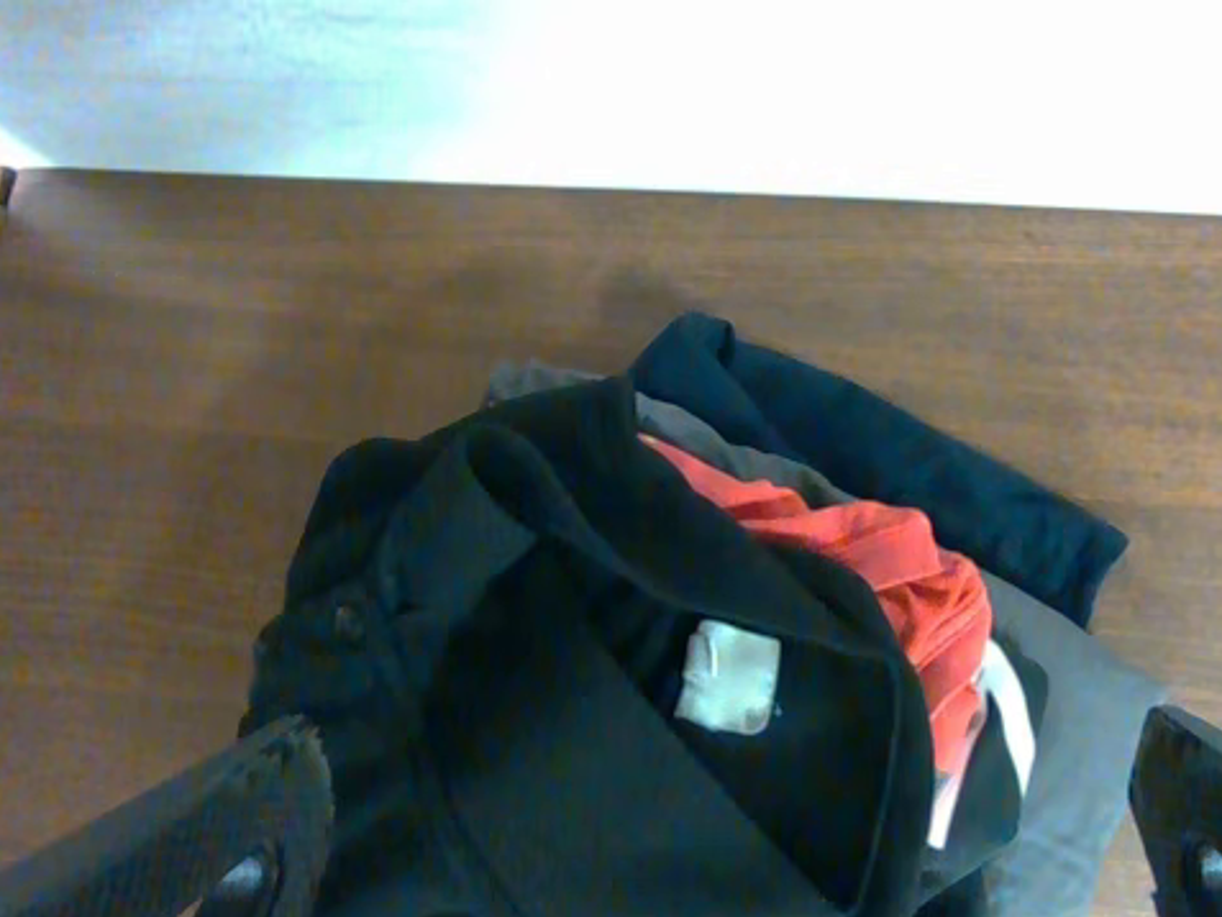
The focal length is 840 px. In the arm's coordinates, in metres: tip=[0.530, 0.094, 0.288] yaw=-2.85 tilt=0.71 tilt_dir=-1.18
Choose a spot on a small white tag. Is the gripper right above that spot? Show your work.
Small white tag: at (731, 657)
Going straight down, the gripper lands at: (773, 707)
Offset right in the picture ≈ -0.012 m
Offset up in the picture ≈ 0.013 m
Picture right, in the arm's axes = (cos(yaw), sin(yaw)) = (cos(-2.85), sin(-2.85)) = (-0.958, -0.287)
Picture up, in the arm's axes = (-sin(yaw), cos(yaw)) = (0.287, -0.958)
Move = offset right × picture right + offset up × picture up = -0.012 × (-0.958, -0.287) + 0.013 × (0.287, -0.958) = (0.015, -0.009) m
Goal = tip + move = (0.530, 0.094) + (0.015, -0.009) = (0.545, 0.085) m
Length of the move = √(0.015² + (-0.009)²) = 0.017 m
Lined up (within 0.02 m)? 0.017 < 0.02, so yes
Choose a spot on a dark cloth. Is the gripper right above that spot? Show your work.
Dark cloth: at (782, 408)
Going straight down, the gripper lands at: (773, 707)
Offset right in the picture ≈ -0.001 m
Offset up in the picture ≈ 0.129 m
Picture right, in the arm's axes = (cos(yaw), sin(yaw)) = (cos(-2.85), sin(-2.85)) = (-0.958, -0.287)
Picture up, in the arm's axes = (-sin(yaw), cos(yaw)) = (0.287, -0.958)
Move = offset right × picture right + offset up × picture up = -0.001 × (-0.958, -0.287) + 0.129 × (0.287, -0.958) = (0.038, -0.123) m
Goal = tip + move = (0.530, 0.094) + (0.038, -0.123) = (0.568, -0.029) m
Length of the move = √(0.038² + (-0.123)²) = 0.129 m
Lined up (within 0.02 m)? 0.129 ≥ 0.02, so no
